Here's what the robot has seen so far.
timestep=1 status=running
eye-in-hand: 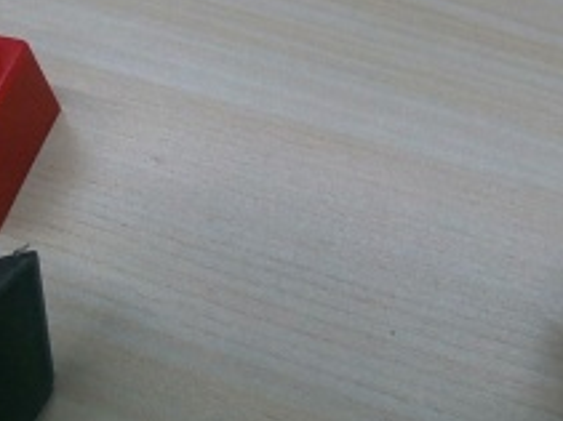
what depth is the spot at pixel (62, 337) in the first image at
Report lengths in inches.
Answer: 3.9 inches.
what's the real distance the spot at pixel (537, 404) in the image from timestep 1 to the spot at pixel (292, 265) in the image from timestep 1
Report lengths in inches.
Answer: 1.9 inches.
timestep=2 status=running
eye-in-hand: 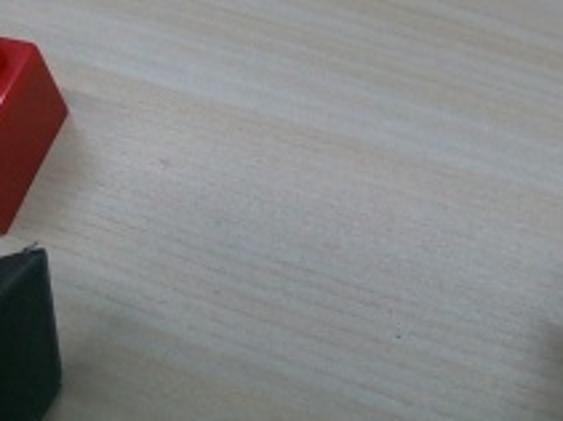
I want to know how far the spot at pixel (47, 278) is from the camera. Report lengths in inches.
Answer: 3.1 inches.
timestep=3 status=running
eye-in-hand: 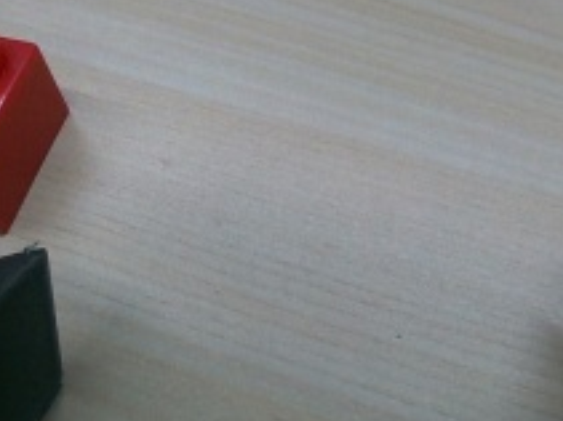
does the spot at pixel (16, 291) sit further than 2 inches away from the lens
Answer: Yes.
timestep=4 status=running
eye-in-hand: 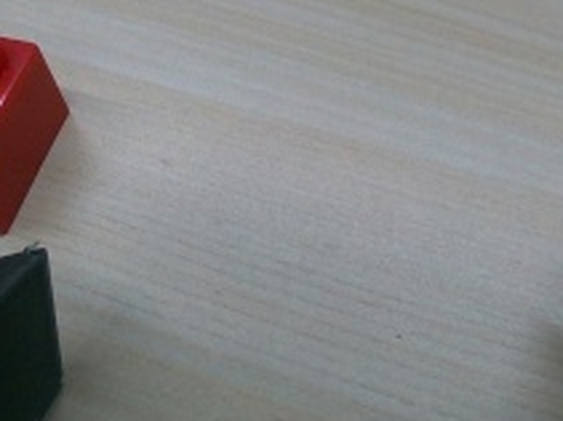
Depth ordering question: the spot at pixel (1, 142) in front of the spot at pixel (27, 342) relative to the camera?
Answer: No.
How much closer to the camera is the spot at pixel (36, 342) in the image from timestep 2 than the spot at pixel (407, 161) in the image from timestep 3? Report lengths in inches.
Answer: 1.7 inches.
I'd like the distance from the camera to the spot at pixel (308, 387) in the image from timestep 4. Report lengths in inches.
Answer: 3.8 inches.
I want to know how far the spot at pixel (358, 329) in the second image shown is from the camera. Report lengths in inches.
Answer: 4.0 inches.
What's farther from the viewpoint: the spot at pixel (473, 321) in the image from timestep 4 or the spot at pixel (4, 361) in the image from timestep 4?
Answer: The spot at pixel (473, 321) in the image from timestep 4.
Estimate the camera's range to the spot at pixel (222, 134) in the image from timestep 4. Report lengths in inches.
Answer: 4.8 inches.
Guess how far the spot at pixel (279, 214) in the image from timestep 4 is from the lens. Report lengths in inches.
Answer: 4.4 inches.
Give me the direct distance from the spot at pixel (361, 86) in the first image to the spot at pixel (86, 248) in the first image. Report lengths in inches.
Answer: 2.6 inches.
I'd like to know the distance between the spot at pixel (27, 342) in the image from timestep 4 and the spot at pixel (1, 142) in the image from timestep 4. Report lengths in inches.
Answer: 1.7 inches.
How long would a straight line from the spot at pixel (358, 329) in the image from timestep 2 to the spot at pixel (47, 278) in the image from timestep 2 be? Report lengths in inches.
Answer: 2.1 inches.
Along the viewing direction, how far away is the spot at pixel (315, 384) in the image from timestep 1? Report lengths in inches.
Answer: 3.8 inches.
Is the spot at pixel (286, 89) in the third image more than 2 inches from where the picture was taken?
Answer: Yes.
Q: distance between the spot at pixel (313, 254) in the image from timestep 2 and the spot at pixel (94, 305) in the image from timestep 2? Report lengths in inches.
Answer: 1.6 inches.
